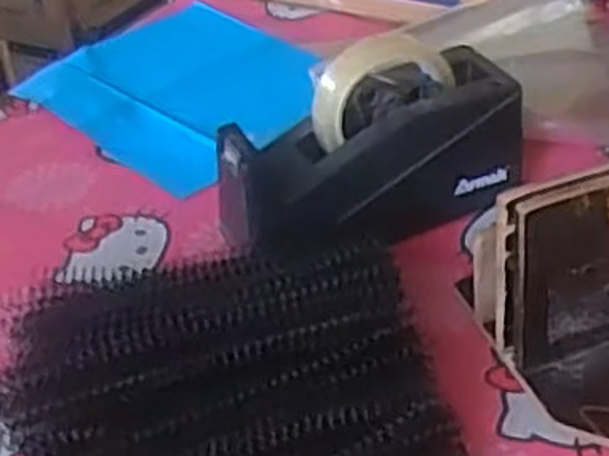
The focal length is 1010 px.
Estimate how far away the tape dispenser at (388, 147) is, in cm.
66.5
